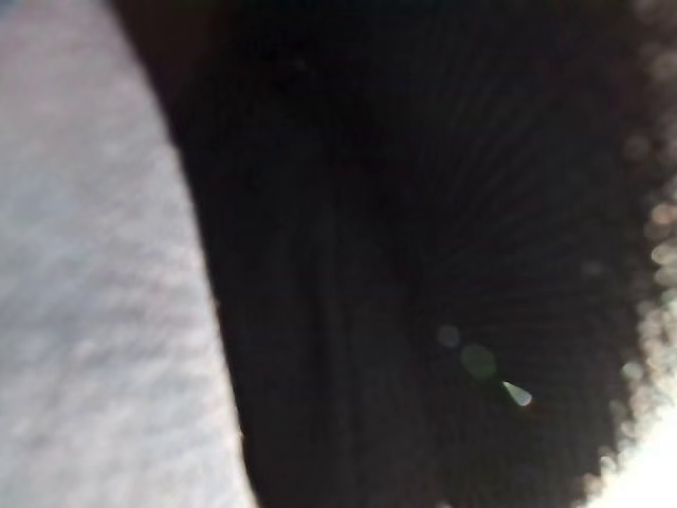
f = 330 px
Input: Quick one: depth of the surface at (443, 482) in centimeters?
Output: 7.7 cm
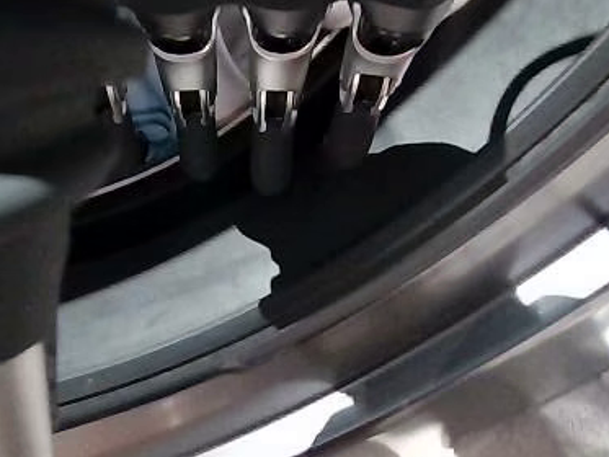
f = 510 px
Input: Quick one: depth of the surface at (391, 26) in centimeters?
Output: 12.0 cm
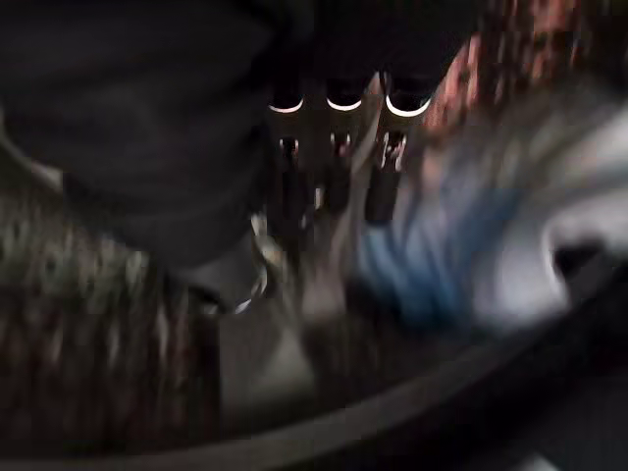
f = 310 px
Input: Quick one: depth of the surface at (152, 26) in centimeters?
Output: 4.1 cm
